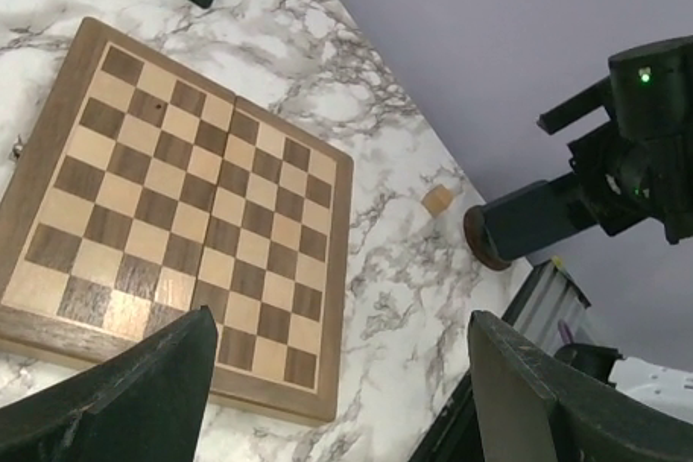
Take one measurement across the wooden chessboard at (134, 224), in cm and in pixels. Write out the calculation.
Physical size: about 28.2 cm
Edges: (16, 173), (340, 315)
Apparent size = sqrt((340 - 16)^2 + (315 - 173)^2) = 354 px
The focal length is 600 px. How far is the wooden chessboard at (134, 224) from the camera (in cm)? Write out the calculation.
Distance from the camera = focal length * physical size / apparent size = 600 * 28.2 / 354 = 47.8 cm
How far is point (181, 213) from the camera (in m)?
0.484
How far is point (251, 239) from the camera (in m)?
0.518
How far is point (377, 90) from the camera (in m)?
0.773
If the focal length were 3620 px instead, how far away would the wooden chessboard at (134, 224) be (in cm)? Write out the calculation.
Distance from the camera = focal length * physical size / apparent size = 3620 * 28.2 / 354 = 288.4 cm
